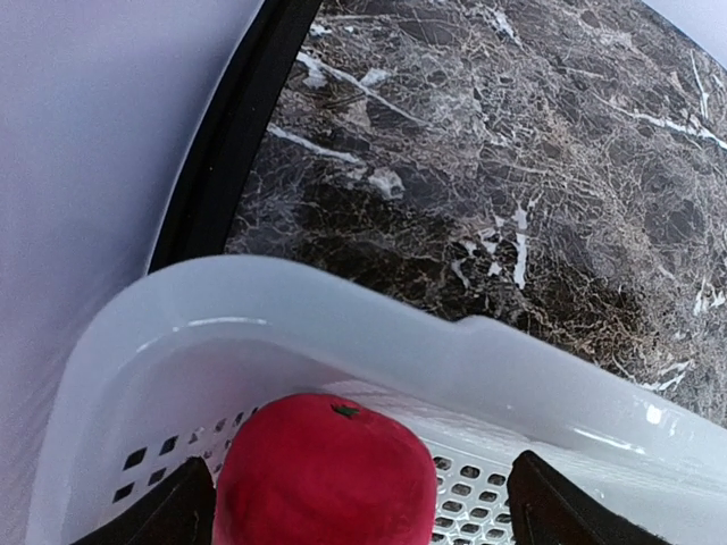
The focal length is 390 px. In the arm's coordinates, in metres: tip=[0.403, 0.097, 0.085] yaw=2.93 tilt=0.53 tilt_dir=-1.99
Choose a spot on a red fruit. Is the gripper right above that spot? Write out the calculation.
Red fruit: at (322, 470)
Going straight down, the gripper lands at: (363, 480)
Offset right in the picture ≈ -0.010 m
Offset up in the picture ≈ 0.005 m
Picture right, in the arm's axes = (cos(yaw), sin(yaw)) = (cos(2.93), sin(2.93)) = (-0.978, 0.210)
Picture up, in the arm's axes = (-sin(yaw), cos(yaw)) = (-0.210, -0.978)
Move = offset right × picture right + offset up × picture up = -0.010 × (-0.978, 0.210) + 0.005 × (-0.210, -0.978) = (0.009, -0.007) m
New position = tip + move = (0.403, 0.097) + (0.009, -0.007) = (0.412, 0.090) m
Distance to move = √(0.009² + (-0.007)²) = 0.011 m
Lined up (within 0.02 m)? 0.011 < 0.02, so yes
